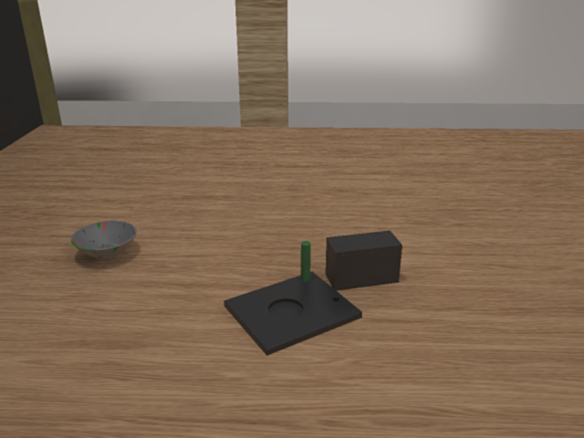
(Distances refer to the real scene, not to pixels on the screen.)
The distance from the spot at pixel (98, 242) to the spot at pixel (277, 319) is 12.6 inches.
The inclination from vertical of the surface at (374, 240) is 90 deg.
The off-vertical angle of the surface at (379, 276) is 0 deg.
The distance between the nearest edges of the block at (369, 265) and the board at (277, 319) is 0.2 inches.
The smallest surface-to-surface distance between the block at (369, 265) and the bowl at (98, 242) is 10.5 inches.
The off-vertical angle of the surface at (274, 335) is 90 deg.
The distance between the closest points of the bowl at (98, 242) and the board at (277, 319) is 7.0 inches.
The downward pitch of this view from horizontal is 26 deg.
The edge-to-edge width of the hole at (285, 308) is 1.6 inches.
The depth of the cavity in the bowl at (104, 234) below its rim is 1.0 inches.
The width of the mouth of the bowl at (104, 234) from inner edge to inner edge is 3.3 inches.
